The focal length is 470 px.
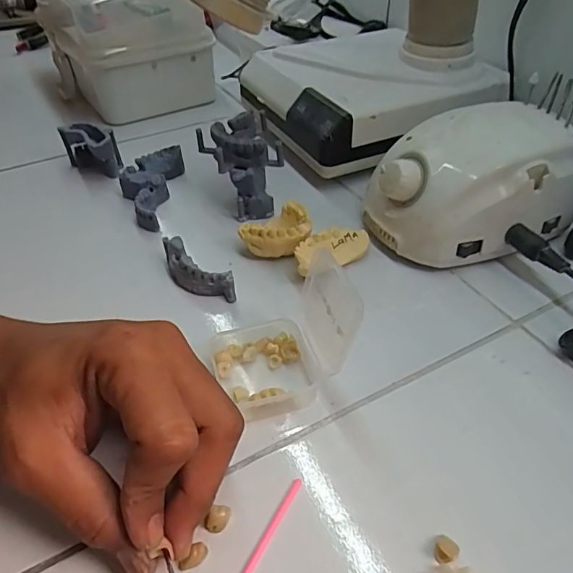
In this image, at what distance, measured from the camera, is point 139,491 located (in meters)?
0.182

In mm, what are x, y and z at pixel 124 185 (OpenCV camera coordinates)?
(-143, -89, 417)

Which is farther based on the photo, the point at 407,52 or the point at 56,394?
the point at 407,52

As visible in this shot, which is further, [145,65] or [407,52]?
[145,65]

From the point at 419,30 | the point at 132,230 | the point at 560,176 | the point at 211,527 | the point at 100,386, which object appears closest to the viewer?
the point at 100,386

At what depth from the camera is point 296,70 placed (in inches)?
18.45

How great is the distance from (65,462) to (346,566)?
12.7cm

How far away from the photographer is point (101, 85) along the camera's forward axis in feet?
1.655

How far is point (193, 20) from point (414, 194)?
0.349m

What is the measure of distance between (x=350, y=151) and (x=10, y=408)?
31.7cm

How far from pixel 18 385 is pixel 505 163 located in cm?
30.8

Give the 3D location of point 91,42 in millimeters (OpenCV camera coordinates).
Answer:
(-203, -254, 492)

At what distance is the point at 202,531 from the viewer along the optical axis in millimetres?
216

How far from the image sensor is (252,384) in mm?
278

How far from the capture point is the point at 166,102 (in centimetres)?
55.8

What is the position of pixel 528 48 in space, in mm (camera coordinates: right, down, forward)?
(218, -215, 425)

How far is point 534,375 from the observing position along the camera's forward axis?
0.912 ft

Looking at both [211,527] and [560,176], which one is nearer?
[211,527]

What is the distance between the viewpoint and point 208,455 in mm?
199

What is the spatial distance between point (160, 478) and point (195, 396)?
36mm

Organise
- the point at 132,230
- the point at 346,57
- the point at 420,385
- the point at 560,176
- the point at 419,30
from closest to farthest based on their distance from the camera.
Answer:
the point at 420,385
the point at 560,176
the point at 419,30
the point at 346,57
the point at 132,230

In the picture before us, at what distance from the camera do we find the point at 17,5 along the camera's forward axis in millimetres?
891

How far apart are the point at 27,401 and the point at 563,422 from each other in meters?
0.268
